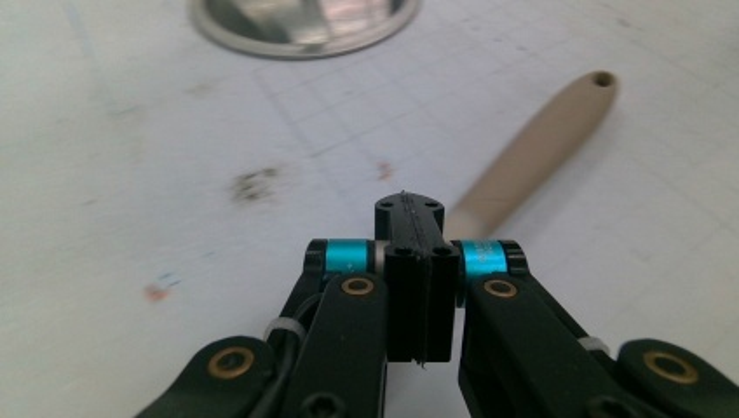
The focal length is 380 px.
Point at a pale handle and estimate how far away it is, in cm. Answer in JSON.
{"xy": [558, 129], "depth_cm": 16.8}
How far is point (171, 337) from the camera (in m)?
0.12
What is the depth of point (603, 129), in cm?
17.7
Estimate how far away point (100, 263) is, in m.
0.14
